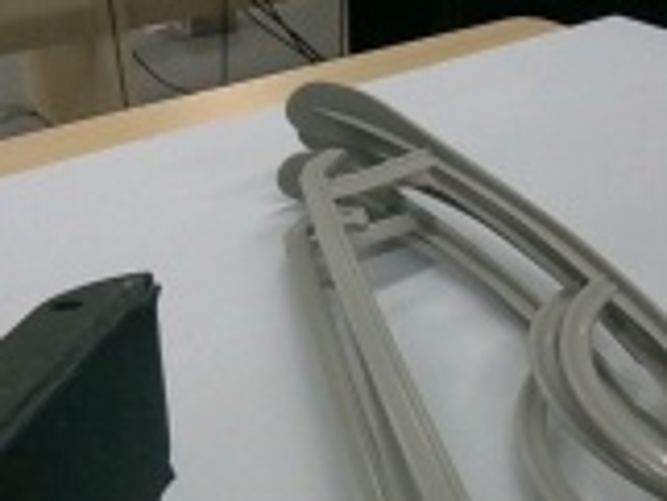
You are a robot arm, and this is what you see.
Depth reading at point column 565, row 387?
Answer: 11.2 inches
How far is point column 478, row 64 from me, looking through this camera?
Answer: 26.3 inches
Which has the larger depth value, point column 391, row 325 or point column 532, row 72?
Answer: point column 532, row 72
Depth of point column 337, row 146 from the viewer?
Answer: 17.0 inches
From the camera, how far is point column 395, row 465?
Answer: 10.8 inches
